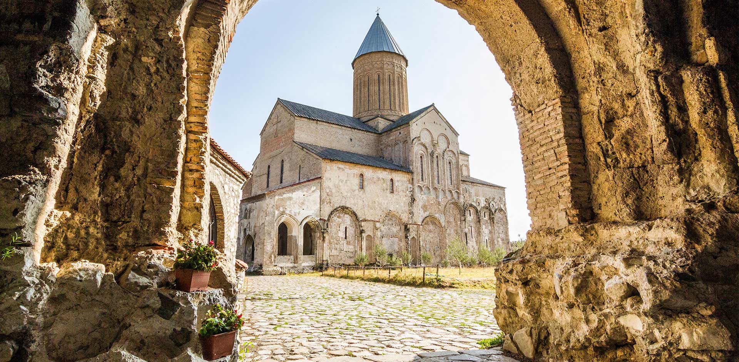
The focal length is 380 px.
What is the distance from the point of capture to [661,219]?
3.03 meters

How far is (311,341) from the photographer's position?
4.80m

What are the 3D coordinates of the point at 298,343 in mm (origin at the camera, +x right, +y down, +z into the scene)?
(-878, 1996, 4680)

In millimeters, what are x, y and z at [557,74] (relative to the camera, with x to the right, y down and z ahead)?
(2082, -1180, 4203)

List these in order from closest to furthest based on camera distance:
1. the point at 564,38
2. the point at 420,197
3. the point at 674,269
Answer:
the point at 674,269 < the point at 564,38 < the point at 420,197

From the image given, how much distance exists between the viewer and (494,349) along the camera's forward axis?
4.22m

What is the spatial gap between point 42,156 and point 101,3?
1.22 meters

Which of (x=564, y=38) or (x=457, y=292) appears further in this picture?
(x=457, y=292)

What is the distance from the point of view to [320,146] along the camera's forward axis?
80.3ft

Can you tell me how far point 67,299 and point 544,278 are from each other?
3.89 metres

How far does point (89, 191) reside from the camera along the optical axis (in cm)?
267

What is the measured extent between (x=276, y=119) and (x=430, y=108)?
10.7 m

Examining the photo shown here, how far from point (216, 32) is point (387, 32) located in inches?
1197

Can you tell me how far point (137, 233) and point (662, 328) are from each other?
383 cm

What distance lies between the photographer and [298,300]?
902cm

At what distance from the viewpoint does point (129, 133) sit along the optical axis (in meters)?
2.88

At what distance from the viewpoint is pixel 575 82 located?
4230 millimetres

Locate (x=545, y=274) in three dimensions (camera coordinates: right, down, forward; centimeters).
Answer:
(175, 93, 378)

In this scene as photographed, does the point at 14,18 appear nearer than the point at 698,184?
Yes

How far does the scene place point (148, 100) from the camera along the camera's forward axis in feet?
9.81

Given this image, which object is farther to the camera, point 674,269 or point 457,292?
point 457,292

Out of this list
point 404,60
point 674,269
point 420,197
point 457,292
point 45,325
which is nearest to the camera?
point 45,325

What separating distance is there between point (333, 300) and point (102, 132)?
724cm
